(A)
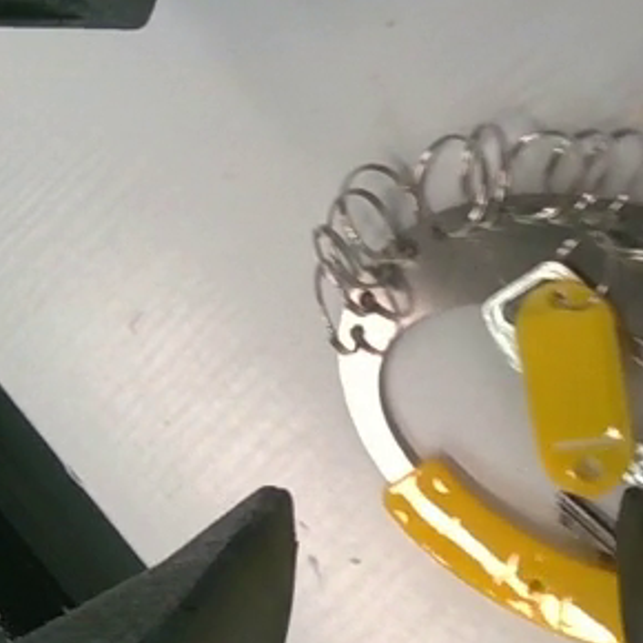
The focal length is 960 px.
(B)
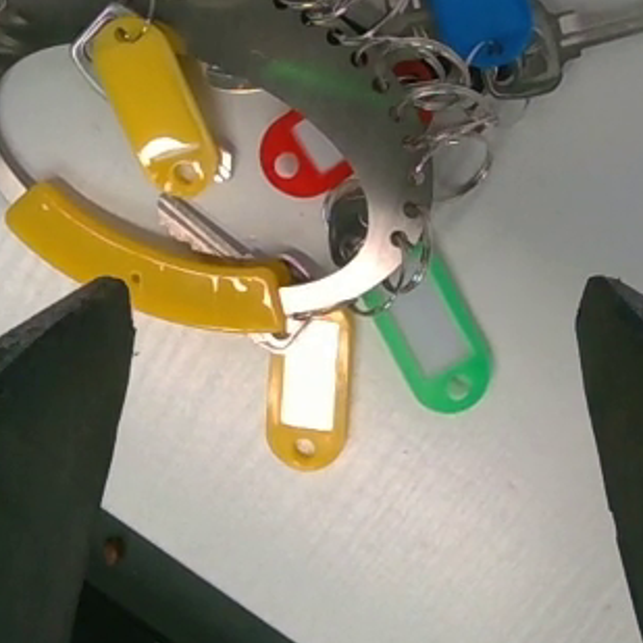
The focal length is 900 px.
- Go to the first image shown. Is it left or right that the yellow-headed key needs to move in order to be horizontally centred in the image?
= left
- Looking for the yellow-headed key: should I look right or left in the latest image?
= left
